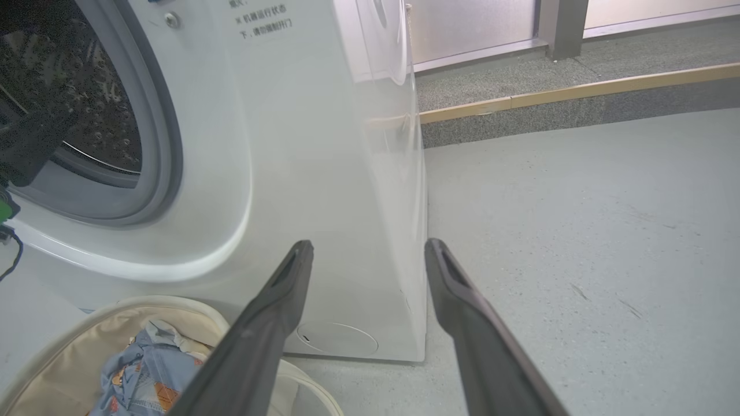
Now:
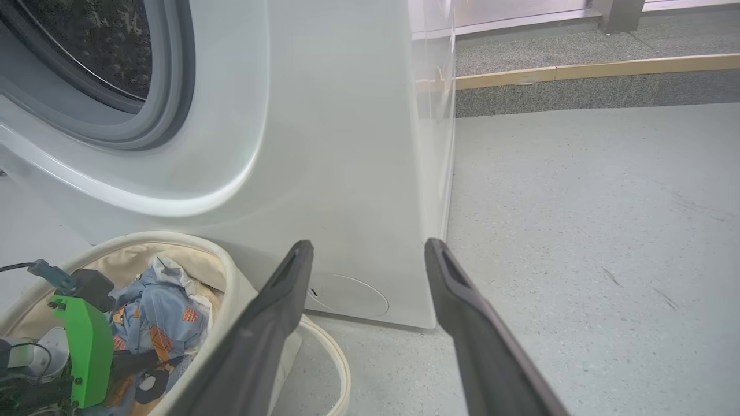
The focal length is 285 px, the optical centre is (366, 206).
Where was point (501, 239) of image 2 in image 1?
[478, 264]
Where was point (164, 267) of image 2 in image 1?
[157, 329]
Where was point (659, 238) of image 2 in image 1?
[618, 249]
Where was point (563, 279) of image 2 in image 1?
[537, 298]
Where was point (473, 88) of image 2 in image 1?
[438, 121]
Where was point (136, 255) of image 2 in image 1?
[128, 319]
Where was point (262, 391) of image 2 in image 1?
on the gripper
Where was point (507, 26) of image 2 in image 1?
[464, 60]
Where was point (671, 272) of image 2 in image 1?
[632, 281]
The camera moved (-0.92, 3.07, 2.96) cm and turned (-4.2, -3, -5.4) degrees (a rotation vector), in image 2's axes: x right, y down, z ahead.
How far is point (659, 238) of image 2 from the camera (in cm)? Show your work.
Match in image 1: (618, 249)
Lens distortion: too large to triangulate
Depth by eye: about 41.5 cm
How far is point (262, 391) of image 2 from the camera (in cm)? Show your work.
Match in image 1: it moves with the camera, so can't triangulate
Depth by eye: about 6.6 cm
